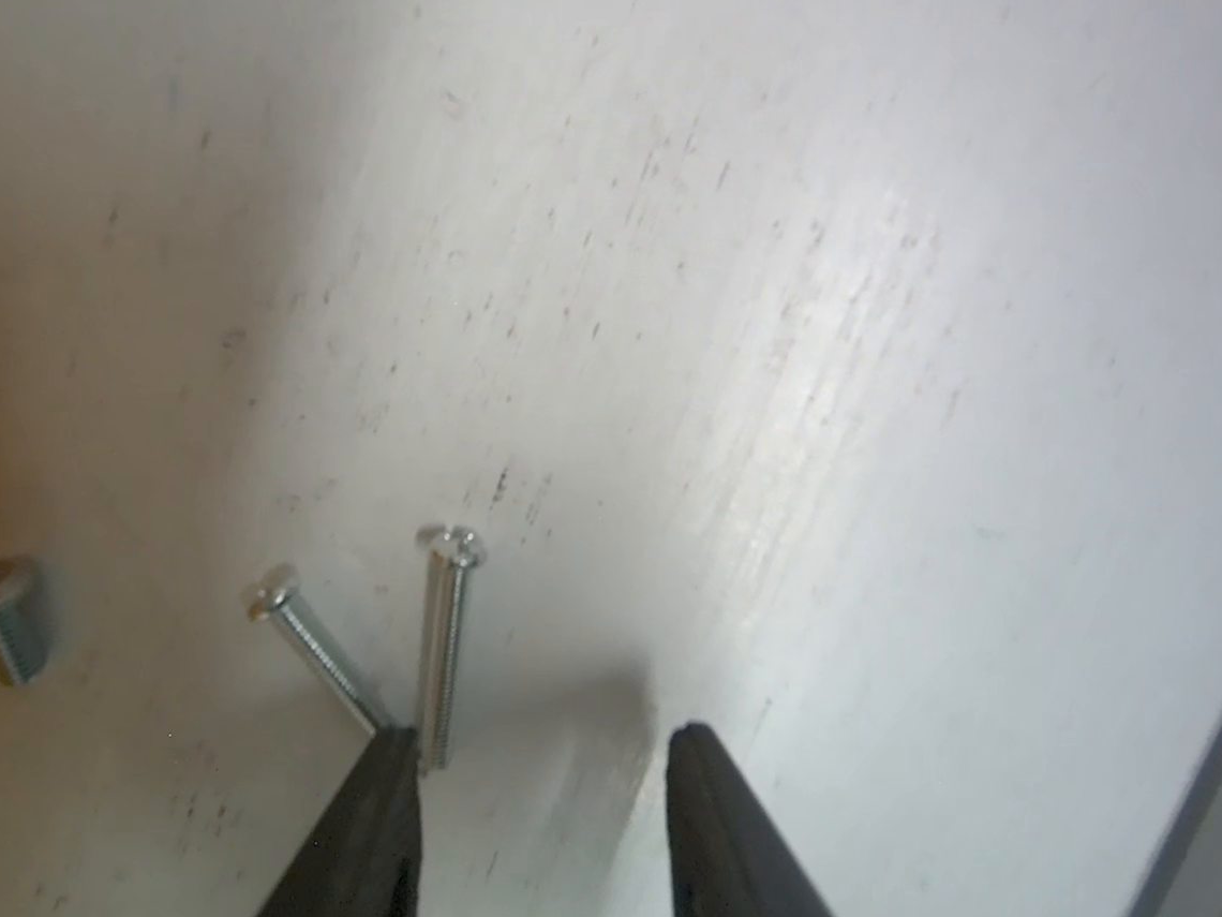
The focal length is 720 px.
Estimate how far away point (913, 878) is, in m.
0.11
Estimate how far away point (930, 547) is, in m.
0.10
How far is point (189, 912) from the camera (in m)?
0.11
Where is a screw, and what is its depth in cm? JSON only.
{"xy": [272, 604], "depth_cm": 9.9}
